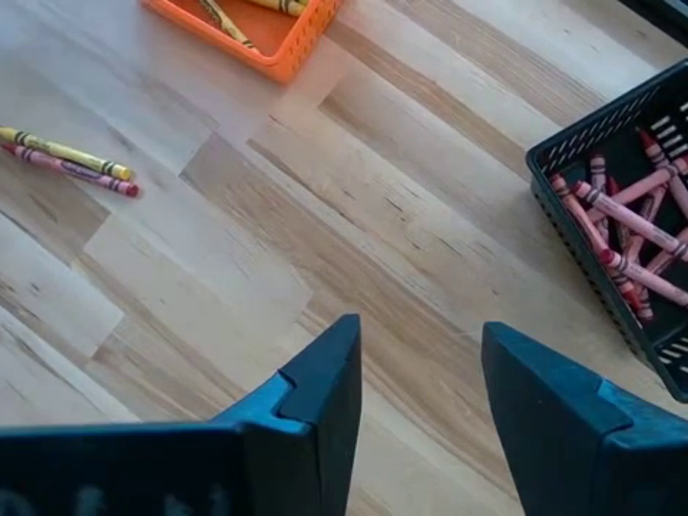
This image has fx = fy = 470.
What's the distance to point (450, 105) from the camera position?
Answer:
0.301 m
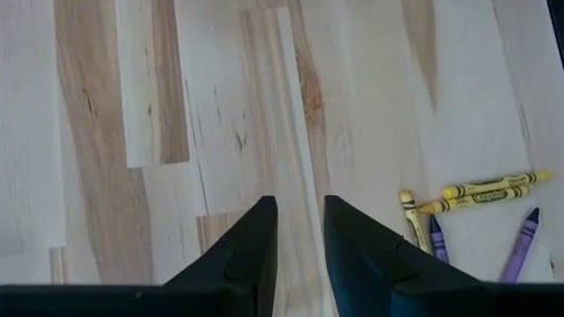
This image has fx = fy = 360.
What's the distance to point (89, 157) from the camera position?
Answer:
0.245 m
